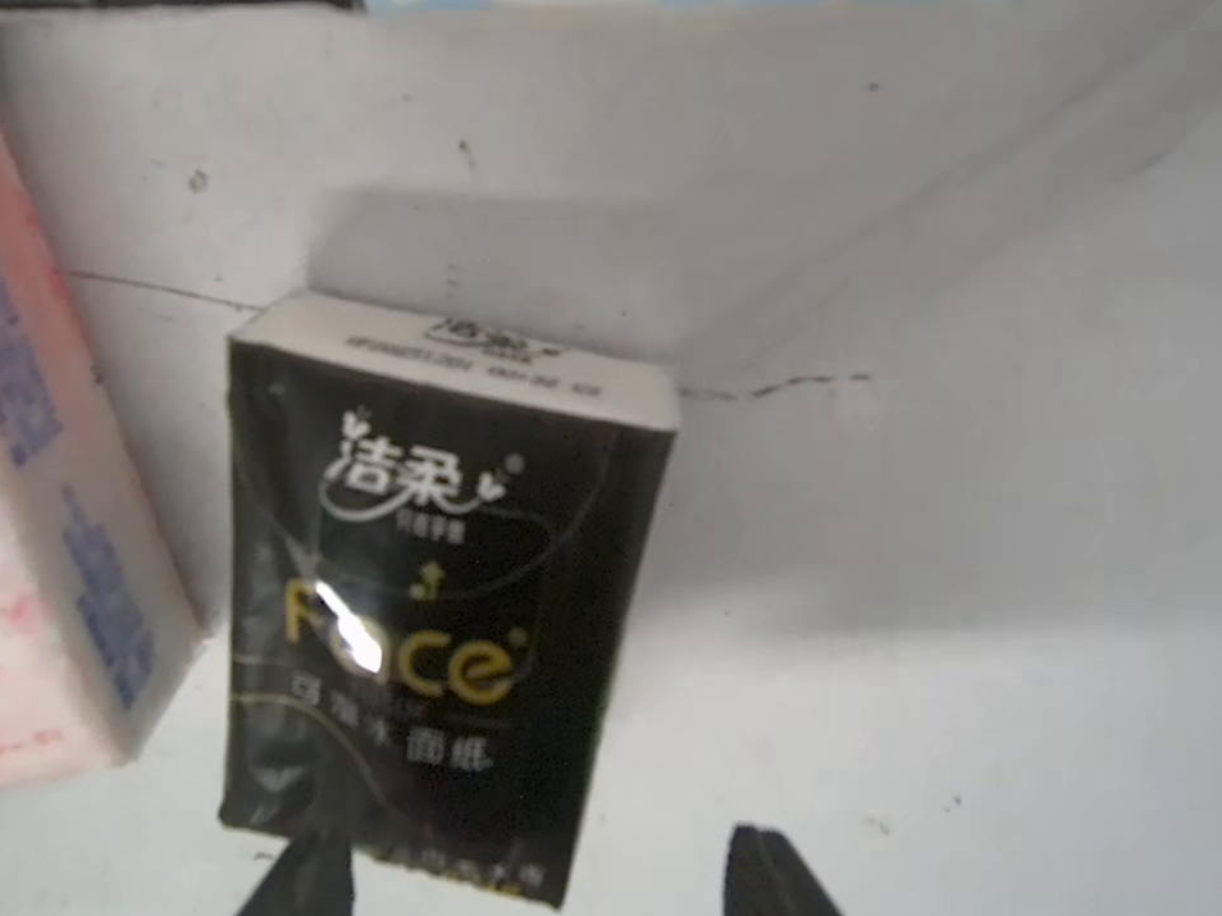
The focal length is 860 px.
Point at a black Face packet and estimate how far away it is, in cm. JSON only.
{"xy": [447, 456], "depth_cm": 8.6}
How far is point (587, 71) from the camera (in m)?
0.094
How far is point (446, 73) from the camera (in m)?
0.095
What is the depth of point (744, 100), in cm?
9.4
